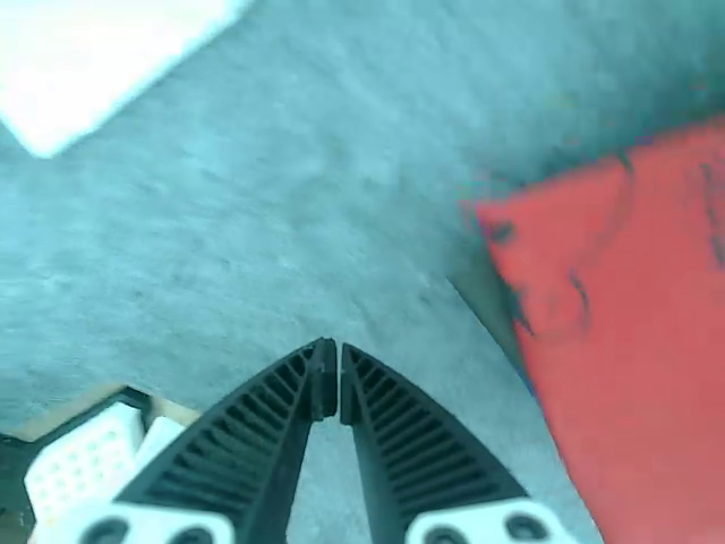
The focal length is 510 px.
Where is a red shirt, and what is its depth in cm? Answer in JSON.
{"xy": [634, 329], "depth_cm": 19.1}
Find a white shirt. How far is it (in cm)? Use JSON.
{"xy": [92, 58], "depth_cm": 20.0}
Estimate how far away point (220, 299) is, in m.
0.236
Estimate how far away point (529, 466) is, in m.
0.282
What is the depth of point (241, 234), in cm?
22.8
